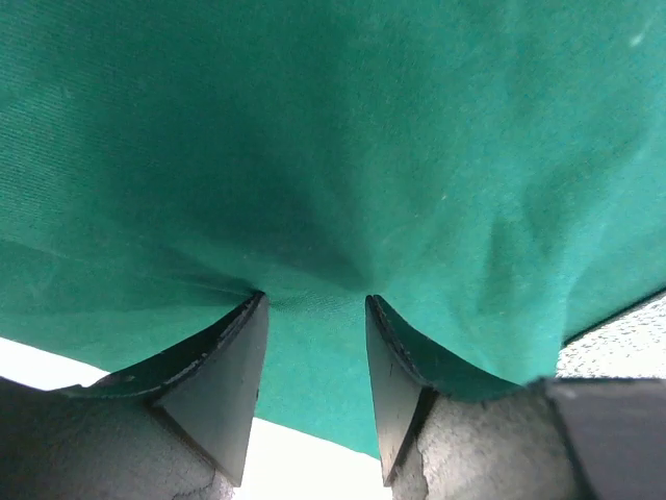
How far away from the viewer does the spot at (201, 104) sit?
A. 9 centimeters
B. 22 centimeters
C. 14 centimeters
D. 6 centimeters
A

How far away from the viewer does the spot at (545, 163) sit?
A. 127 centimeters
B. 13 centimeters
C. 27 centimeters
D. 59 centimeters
B

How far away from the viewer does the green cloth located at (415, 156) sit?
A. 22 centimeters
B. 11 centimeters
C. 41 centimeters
B

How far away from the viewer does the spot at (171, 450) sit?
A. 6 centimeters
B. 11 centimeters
A

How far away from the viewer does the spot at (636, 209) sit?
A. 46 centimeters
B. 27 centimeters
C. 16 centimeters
C

